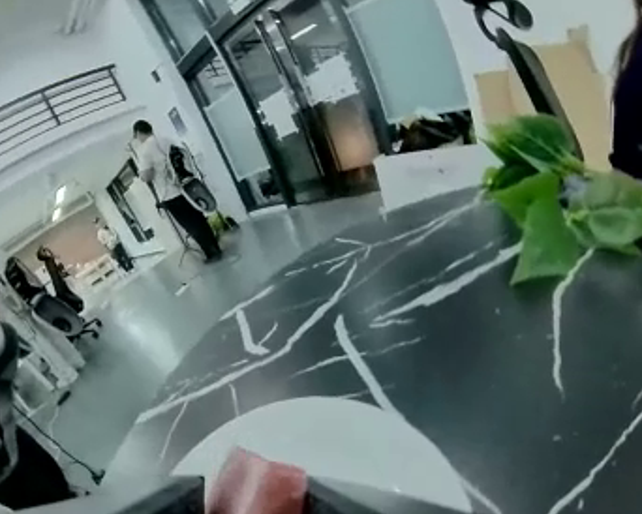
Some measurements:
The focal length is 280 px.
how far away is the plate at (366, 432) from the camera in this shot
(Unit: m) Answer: 0.123
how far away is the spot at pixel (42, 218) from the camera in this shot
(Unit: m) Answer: 3.526
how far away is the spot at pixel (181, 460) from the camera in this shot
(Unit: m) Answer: 0.130
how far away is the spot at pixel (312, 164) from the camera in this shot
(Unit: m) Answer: 3.928
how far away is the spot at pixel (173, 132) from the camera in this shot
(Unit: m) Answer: 4.236
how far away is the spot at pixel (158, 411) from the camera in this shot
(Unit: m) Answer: 0.178
